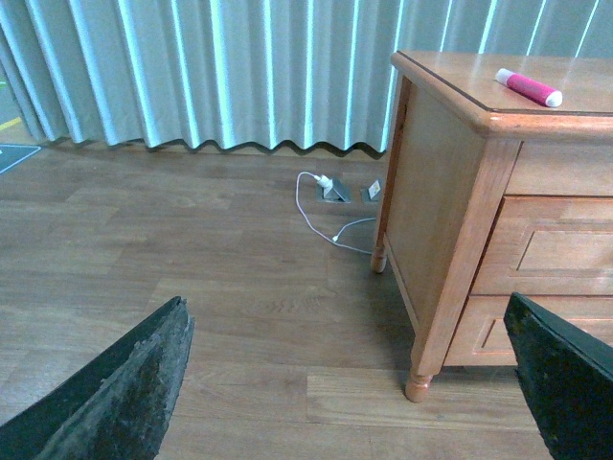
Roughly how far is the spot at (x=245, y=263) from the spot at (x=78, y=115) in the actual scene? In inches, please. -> Approximately 41.8 in
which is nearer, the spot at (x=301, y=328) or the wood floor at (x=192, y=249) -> The spot at (x=301, y=328)
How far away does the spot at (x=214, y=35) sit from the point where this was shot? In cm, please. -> Approximately 131.5 cm
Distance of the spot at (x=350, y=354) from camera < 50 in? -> Yep
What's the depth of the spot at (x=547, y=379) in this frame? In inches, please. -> Approximately 3.3 in
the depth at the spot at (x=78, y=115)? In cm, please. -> Approximately 150.9 cm
